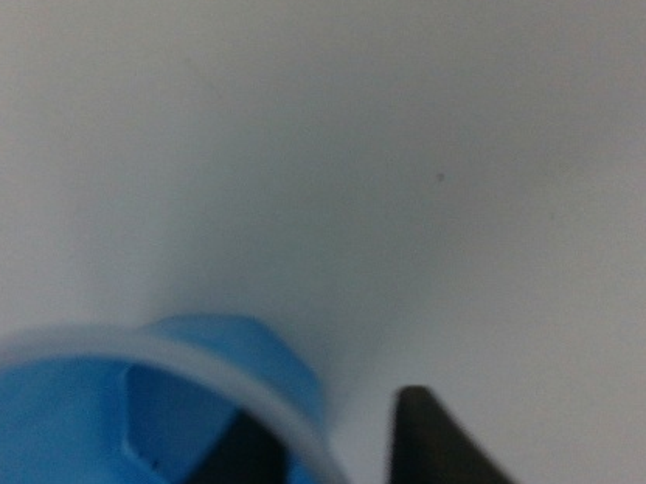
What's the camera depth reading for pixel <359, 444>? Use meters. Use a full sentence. The image puts pixel <359, 444> at a depth of 0.160 meters.
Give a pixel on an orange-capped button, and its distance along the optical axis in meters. This photo doesn't show any orange-capped button.
